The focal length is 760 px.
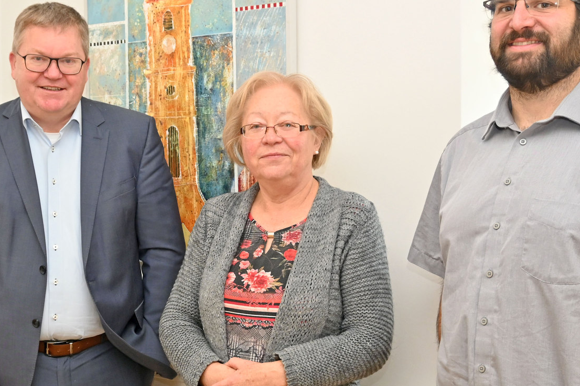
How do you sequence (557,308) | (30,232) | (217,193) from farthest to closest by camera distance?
(217,193), (30,232), (557,308)

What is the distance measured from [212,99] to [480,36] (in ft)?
2.72

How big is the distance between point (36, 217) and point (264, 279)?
66 cm

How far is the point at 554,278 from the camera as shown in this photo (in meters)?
1.39

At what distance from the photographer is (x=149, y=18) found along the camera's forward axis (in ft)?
8.46

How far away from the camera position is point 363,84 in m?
2.13

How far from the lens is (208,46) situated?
7.95 ft

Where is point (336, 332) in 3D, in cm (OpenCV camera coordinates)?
(11, 33, 178)

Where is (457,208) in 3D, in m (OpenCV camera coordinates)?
(0.33, 0.03, 1.55)

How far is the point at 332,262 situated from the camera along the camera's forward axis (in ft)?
5.77

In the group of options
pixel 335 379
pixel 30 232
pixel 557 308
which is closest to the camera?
pixel 557 308

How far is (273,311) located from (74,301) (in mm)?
591

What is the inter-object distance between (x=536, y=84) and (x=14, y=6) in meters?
2.20

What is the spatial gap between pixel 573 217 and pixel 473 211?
0.19 metres

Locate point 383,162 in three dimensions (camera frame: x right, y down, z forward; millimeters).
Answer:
(250, -80, 2102)

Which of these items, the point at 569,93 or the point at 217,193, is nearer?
the point at 569,93

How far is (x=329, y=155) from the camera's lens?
2196 millimetres

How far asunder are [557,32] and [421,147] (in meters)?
0.59

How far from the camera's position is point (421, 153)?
2040 millimetres

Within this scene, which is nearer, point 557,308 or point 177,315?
point 557,308

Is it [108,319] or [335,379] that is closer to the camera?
[335,379]

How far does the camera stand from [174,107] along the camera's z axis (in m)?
2.51

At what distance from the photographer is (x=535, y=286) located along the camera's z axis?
4.63 ft
